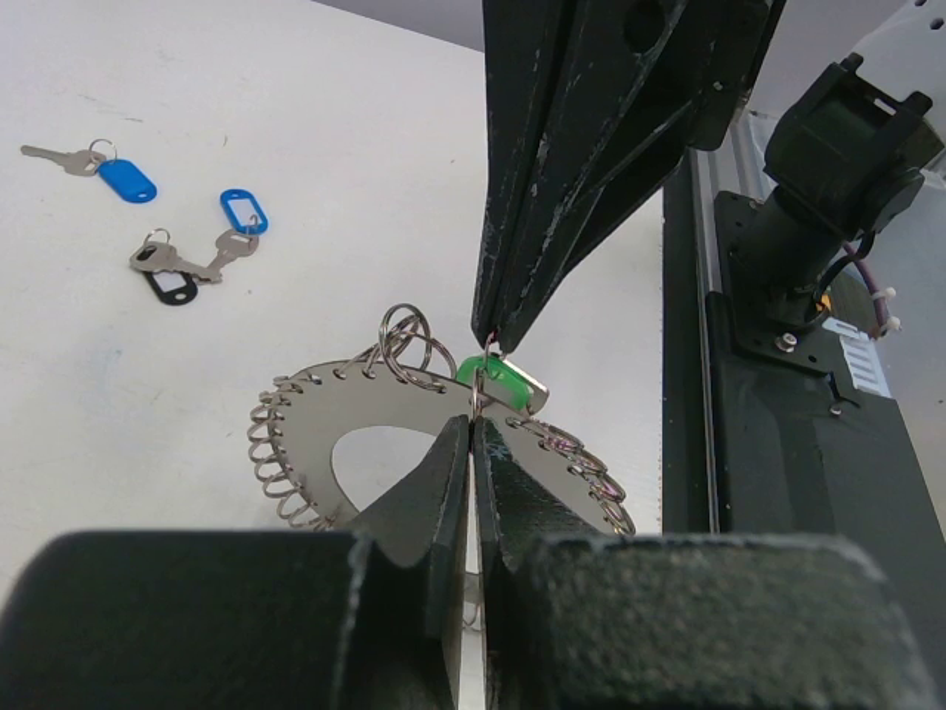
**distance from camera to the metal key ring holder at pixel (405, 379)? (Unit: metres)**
Roughly 0.17m.

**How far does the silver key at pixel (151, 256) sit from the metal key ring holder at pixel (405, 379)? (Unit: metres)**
The distance is about 0.25m.

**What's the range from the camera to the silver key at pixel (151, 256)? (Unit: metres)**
0.34m.

